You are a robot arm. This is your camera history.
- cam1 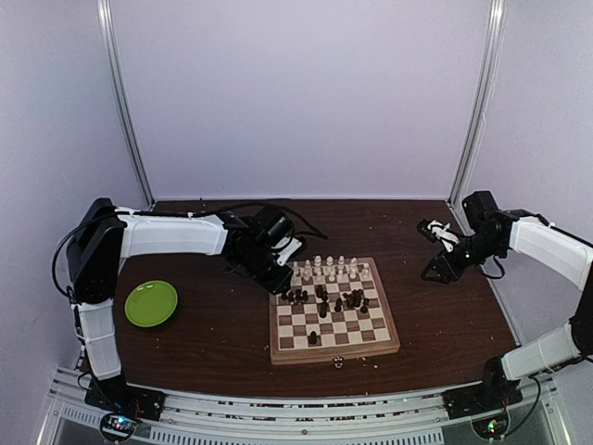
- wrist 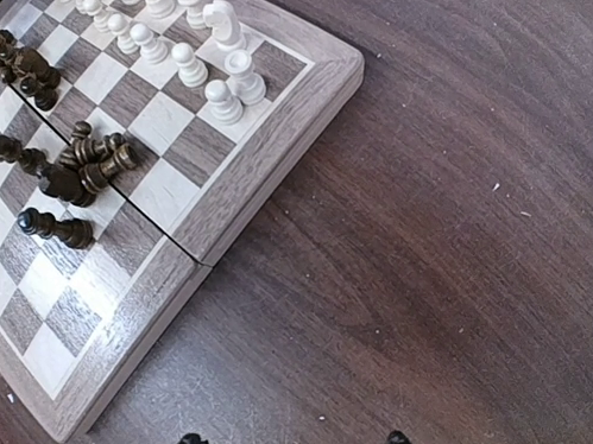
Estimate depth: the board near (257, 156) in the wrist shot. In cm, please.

Close to 20.1 centimetres.

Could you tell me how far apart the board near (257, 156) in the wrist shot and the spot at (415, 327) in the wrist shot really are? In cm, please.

I'd say 12.1 centimetres.

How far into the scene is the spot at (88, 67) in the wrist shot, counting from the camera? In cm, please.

I'd estimate 22.6 centimetres.

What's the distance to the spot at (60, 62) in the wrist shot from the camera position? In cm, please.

Estimated at 23.1 centimetres.

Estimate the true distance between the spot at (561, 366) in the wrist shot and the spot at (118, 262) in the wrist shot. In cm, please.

The distance is about 25.5 centimetres.

